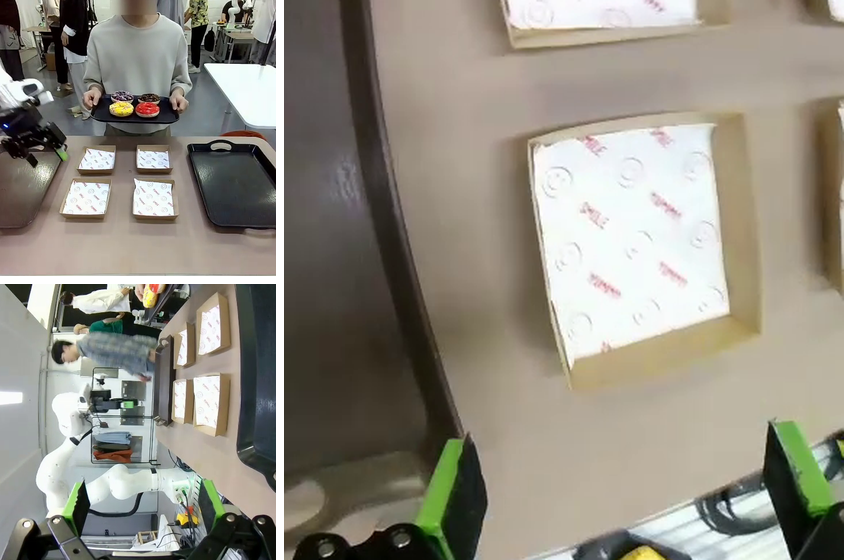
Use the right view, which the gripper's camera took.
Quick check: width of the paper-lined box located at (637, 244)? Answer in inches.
5.3 inches.
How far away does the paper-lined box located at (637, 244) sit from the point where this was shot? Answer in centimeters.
32.0 centimeters.
